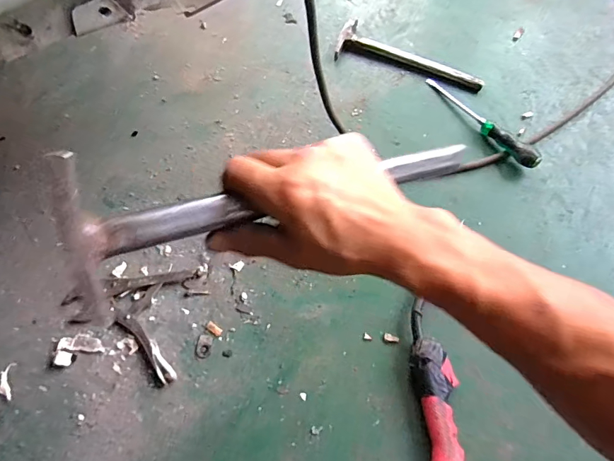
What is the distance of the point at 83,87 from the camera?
81.5 cm

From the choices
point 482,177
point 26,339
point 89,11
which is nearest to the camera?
point 89,11

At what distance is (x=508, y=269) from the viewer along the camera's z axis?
0.789 feet

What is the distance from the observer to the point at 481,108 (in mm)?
782

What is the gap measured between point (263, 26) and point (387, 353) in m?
0.718

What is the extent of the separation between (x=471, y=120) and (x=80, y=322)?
776mm

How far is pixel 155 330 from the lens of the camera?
634 millimetres

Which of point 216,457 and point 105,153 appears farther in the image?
point 105,153

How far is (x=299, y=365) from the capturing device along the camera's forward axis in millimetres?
605

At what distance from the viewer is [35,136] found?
2.609ft

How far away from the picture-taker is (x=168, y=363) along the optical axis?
60.9 centimetres

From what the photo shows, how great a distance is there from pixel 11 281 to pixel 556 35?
1.183 m

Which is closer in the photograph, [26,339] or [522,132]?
[26,339]

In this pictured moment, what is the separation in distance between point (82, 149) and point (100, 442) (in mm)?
506

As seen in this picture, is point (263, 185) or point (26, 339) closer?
point (263, 185)

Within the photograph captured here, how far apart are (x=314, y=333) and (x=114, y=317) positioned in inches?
12.56

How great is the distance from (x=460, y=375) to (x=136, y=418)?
1.564 ft

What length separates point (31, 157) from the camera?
31.09 inches

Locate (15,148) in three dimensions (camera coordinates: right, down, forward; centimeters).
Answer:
(-57.1, -16.2, 78.6)

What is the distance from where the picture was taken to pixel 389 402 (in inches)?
23.02

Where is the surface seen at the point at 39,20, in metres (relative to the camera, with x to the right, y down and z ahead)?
(-0.134, -0.105, 0.201)

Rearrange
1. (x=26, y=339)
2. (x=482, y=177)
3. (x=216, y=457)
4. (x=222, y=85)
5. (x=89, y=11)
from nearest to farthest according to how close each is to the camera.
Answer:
(x=89, y=11) → (x=216, y=457) → (x=26, y=339) → (x=482, y=177) → (x=222, y=85)

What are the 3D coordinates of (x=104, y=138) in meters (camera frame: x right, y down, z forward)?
(-0.386, -0.176, 0.764)
